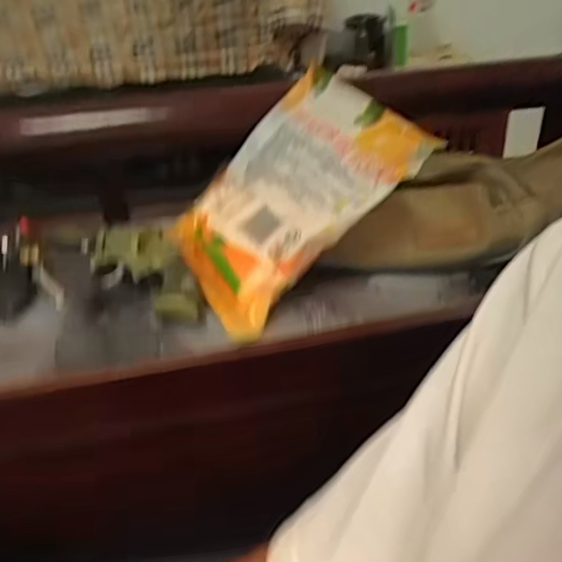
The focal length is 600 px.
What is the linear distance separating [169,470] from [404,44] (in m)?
1.69

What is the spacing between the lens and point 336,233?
0.45 metres

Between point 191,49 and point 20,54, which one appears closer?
point 20,54

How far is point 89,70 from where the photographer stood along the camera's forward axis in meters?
1.34

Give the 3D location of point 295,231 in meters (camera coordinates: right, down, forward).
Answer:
(0.011, -0.036, 0.443)

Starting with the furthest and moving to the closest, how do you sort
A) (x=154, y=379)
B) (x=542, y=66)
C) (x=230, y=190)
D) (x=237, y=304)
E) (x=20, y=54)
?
(x=20, y=54)
(x=542, y=66)
(x=230, y=190)
(x=237, y=304)
(x=154, y=379)

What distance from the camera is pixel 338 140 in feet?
1.62

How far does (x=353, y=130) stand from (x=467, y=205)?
11.7 cm

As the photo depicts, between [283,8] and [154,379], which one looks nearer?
[154,379]

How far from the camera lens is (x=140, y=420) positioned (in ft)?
1.40

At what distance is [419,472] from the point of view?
0.28 metres

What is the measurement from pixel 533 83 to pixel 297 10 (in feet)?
3.57

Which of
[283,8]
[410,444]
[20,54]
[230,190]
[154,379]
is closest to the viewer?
[410,444]

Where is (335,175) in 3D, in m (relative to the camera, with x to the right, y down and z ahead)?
(0.043, -0.083, 0.476)

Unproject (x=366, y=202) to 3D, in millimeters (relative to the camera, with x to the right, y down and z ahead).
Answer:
(63, -58, 443)

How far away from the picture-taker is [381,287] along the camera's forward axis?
1.563 ft

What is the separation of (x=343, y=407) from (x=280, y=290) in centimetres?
9.8

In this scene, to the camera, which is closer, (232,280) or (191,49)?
(232,280)

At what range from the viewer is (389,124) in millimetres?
476

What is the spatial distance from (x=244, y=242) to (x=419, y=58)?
164.8 centimetres

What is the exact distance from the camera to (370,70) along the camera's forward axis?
1.75 metres

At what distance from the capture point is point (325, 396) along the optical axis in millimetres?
441

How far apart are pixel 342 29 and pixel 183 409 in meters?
1.69
